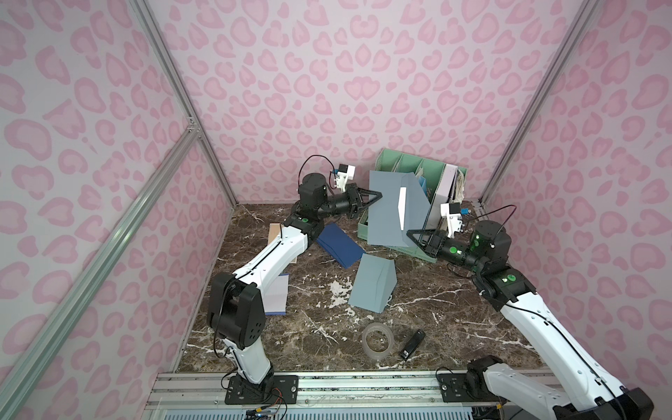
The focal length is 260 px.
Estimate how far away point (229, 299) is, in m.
0.52
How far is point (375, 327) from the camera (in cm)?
83.5
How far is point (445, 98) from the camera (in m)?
0.92
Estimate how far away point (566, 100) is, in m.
0.82
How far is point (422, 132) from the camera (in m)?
1.02
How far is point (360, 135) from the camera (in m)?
1.03
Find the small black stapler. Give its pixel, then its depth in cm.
(412, 346), 79.6 cm
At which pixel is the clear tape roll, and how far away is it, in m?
(380, 326), 0.827 m
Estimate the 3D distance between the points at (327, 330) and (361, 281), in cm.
21.4
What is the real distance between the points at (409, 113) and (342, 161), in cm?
32.3
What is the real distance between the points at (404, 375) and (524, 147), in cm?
92.9
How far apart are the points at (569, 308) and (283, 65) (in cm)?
118.7
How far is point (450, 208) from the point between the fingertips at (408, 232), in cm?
12.2
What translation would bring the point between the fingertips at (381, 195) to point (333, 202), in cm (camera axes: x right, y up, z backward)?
-13.2, -2.2, 5.0
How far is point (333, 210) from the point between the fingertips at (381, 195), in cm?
14.5
